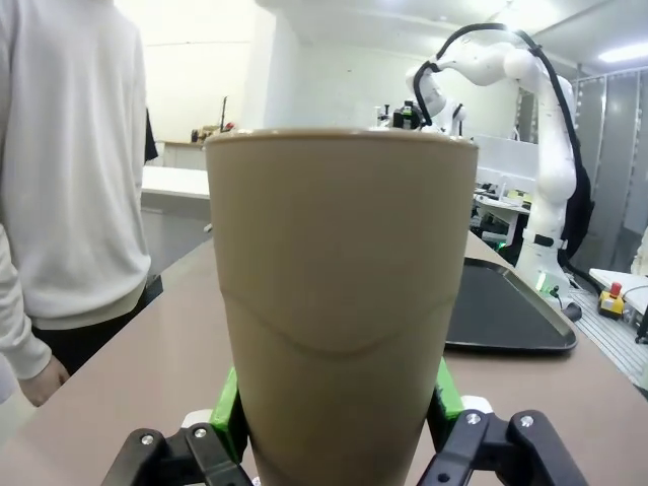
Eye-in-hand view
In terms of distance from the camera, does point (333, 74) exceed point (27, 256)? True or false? True.
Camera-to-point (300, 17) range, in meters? Roughly 3.73 m.
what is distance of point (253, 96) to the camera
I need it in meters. Roughly 3.77 m.
